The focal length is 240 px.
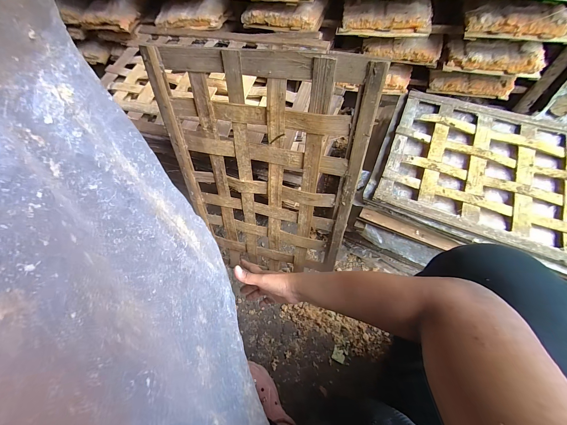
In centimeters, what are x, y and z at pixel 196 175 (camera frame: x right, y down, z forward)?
(-18.0, -7.8, 50.7)

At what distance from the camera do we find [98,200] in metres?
0.206

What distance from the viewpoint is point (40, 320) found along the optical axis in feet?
0.455

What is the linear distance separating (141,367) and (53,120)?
19.3 centimetres

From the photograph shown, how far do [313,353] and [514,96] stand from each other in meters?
0.993

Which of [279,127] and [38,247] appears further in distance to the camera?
[279,127]

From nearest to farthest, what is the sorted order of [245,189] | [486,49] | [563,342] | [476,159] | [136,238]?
[136,238]
[563,342]
[245,189]
[476,159]
[486,49]

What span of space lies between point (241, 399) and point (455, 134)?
691mm

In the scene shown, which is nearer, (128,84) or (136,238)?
(136,238)

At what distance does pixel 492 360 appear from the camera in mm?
192

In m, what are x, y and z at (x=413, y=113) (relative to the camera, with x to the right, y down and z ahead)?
(0.322, -0.245, 0.604)

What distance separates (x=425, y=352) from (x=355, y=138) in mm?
272

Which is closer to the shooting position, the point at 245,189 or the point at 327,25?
the point at 245,189

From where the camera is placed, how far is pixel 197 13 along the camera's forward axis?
2.389 ft

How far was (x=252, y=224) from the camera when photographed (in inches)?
22.34

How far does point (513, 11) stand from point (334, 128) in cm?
63.4

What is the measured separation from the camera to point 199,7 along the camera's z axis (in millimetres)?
724

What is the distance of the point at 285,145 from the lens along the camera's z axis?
1.482 ft

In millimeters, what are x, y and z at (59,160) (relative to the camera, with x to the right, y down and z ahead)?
(-167, -39, 182)

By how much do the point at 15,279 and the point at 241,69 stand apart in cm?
31.8

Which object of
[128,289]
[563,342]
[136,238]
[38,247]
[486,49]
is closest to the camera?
[38,247]

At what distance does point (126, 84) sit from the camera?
0.583 m

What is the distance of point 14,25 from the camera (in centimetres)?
13.7
